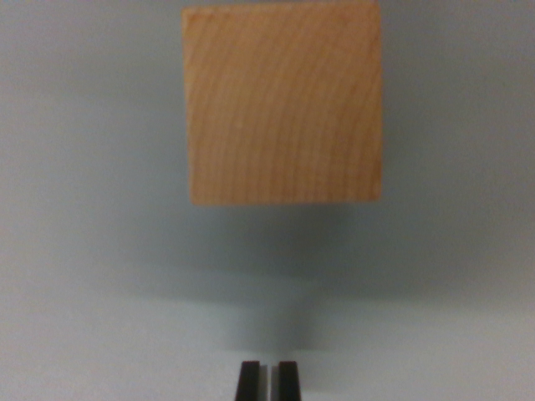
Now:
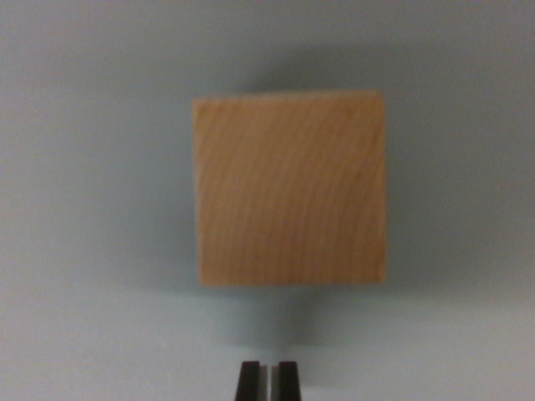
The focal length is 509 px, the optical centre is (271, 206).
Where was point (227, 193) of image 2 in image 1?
[219, 106]
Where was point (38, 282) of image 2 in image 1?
[25, 222]
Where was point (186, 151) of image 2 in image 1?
[177, 86]
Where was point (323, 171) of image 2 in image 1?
[318, 83]
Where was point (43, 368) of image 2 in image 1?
[29, 311]
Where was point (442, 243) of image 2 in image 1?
[438, 181]
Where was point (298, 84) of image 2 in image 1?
hidden
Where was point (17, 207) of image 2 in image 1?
[2, 144]
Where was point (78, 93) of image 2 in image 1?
[65, 26]
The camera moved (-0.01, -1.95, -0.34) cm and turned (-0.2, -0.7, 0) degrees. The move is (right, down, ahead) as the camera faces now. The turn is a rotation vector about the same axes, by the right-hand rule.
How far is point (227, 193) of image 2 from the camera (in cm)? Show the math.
Match in image 1: (219, 106)
Lens distortion: small
Corrected for the turn = (219, 106) rotated by (0.2, 0.7, 0) degrees = (225, 104)
Shift in y = 104 - 193 = -89 px
Pixels from centre = 104 - 206 = -102 px
Depth = (focal length * move down - pixels from centre * move ahead) / shift = (509 * (-1.95) - (-102) * (-0.34)) / (-89) = (-992.55 - 34.68) / (-89) = -1027.23 / (-89) = 11.5 cm
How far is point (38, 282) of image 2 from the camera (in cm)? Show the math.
Match in image 1: (25, 222)
Lens distortion: small
Corrected for the turn = (25, 222) rotated by (0.2, 0.7, 0) degrees = (33, 220)
Shift in y = 220 - 282 = -62 px
Pixels from centre = 220 - 206 = 14 px
Depth = (focal length * move down - pixels from centre * move ahead) / shift = (509 * (-1.95) - 14 * (-0.34)) / (-62) = (-992.55 - (-4.76)) / (-62) = -987.79 / (-62) = 15.9 cm
